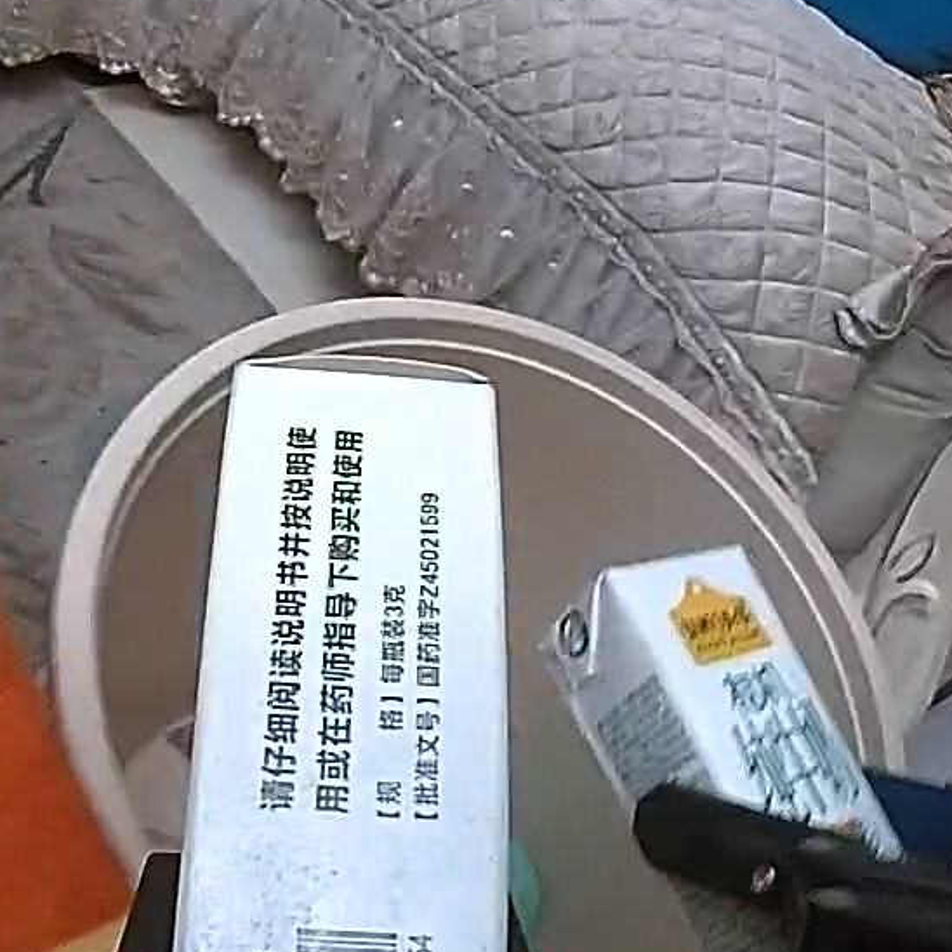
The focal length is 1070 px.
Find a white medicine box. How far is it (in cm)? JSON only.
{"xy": [336, 789], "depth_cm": 9.1}
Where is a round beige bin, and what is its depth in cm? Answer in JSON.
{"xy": [700, 450], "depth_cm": 35.5}
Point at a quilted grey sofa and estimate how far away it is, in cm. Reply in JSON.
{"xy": [509, 42], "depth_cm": 66.4}
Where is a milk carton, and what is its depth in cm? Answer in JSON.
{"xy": [700, 702], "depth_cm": 20.8}
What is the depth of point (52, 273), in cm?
89.9
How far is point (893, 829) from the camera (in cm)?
21.6
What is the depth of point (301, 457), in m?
0.10
